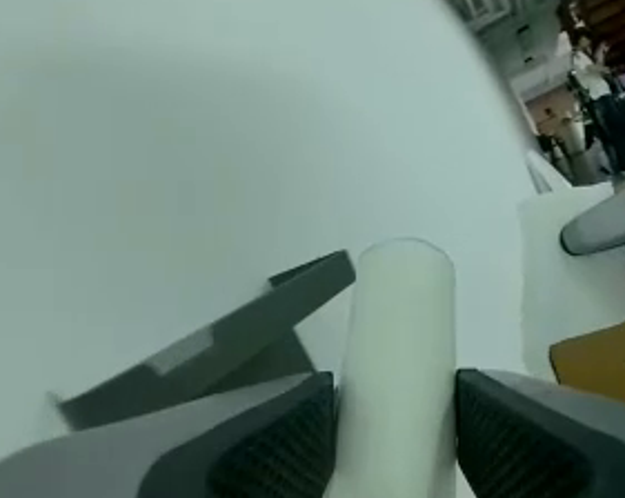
What is the depth value of the point at (434, 76)? ~36 inches.
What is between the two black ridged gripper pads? A pale cylinder
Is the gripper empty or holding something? Holding something
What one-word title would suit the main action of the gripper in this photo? Grasping
